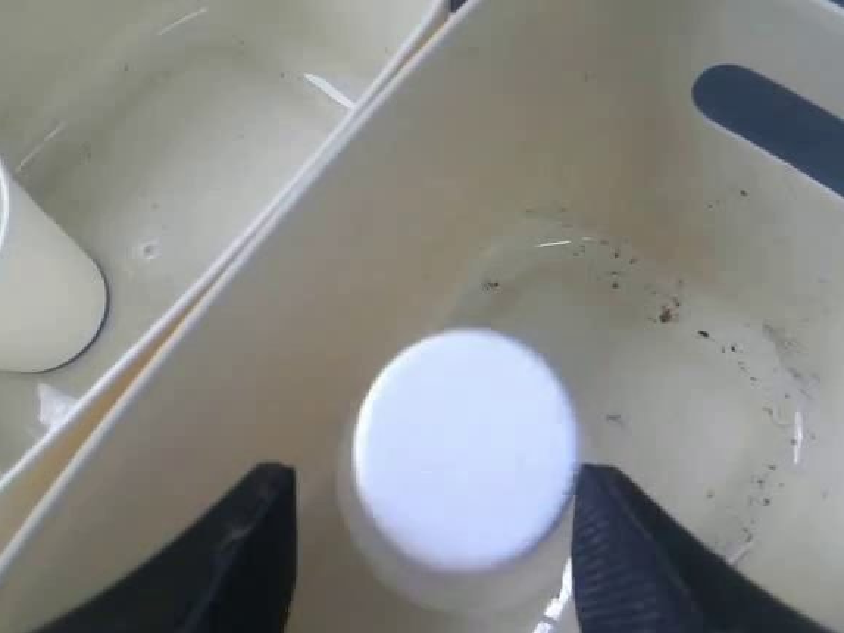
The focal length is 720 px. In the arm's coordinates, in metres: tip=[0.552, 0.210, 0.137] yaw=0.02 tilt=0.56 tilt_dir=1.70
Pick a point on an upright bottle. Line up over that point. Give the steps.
Upright bottle: at (462, 458)
Spot straight below the gripper: (438, 514)
Offset right in the picture: about 0.004 m
Offset up in the picture: about 0.010 m
Picture right, in the arm's axes = (cos(yaw), sin(yaw)) = (cos(0.02), sin(0.02)) = (1.000, 0.020)
Picture up, in the arm's axes = (-sin(yaw), cos(yaw)) = (-0.020, 1.000)
Move = offset right * picture right + offset up * picture up = 0.004 * (1.000, 0.020) + 0.010 * (-0.020, 1.000) = (0.004, 0.010) m
Goal = tip + move = (0.552, 0.210) + (0.004, 0.010) = (0.556, 0.220) m
Distance to move = sqrt(0.004^2 + 0.010^2) = 0.011 m
Lined up before moving (within 0.02 m)? 0.011 < 0.02, so yes
